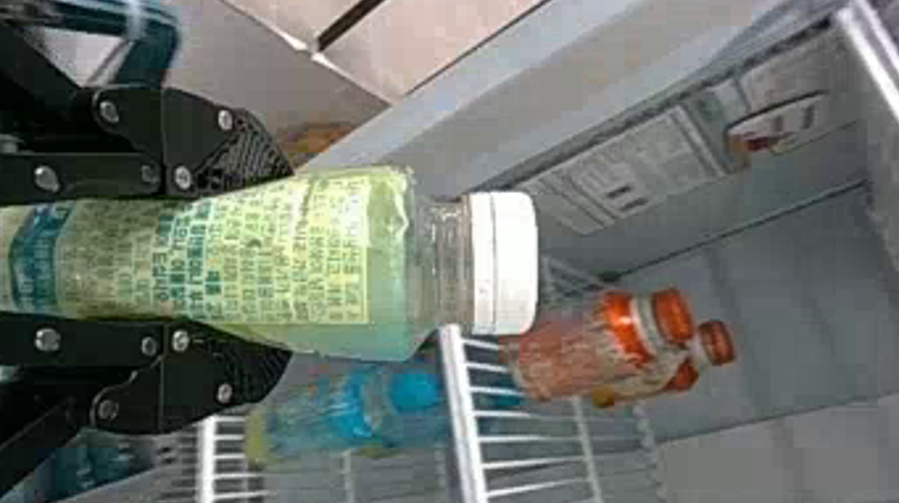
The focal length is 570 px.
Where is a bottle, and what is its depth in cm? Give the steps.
Position in the image: (317, 262)
Opposite edges: (267, 185), (267, 343)
Span in the image = 343 - 185 = 158 px
Actual span ≈ 4.0 cm
Depth = focal length · actual span / span in the image = 570 · 4.0 / 158 = 14.4 cm
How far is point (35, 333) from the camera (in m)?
0.10
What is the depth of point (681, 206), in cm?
53.0
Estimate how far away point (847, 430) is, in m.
0.52
